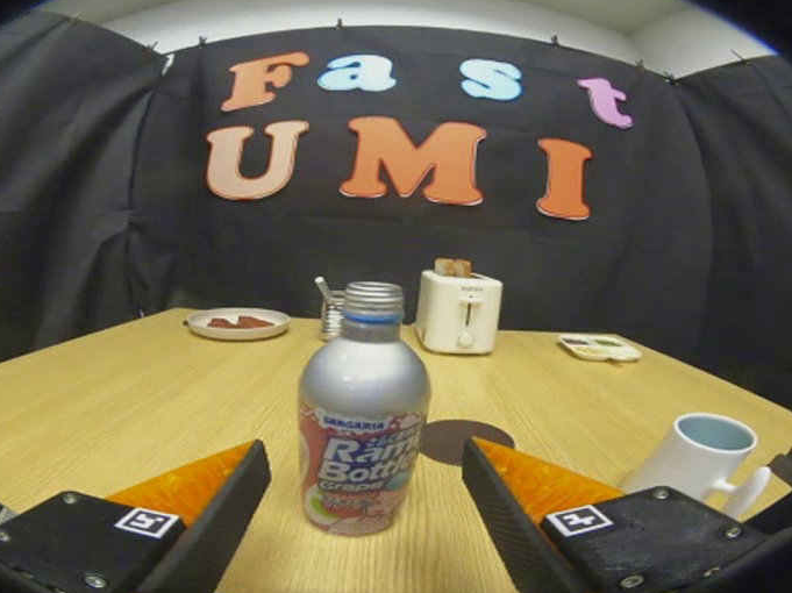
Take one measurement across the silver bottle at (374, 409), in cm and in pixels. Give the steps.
Actual size ≈ 6.2 cm
Endpoints: (299, 409), (428, 409)
Size in the image = 428 - 299 = 129 px
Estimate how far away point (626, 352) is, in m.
0.56
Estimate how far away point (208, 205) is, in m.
0.87
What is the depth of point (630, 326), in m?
0.72
